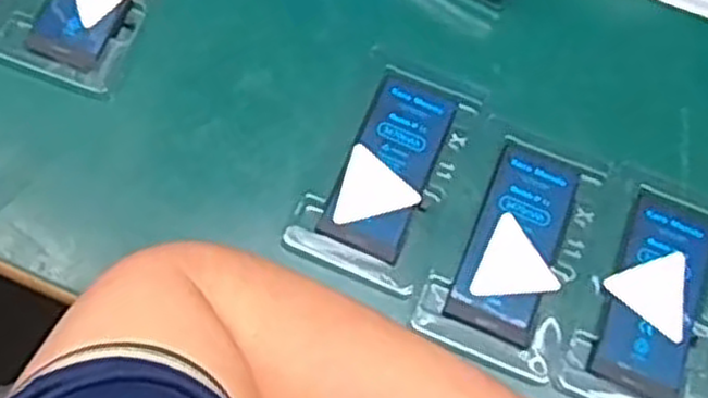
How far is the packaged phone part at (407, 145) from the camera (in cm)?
46.6
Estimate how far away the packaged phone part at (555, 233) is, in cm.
44.8
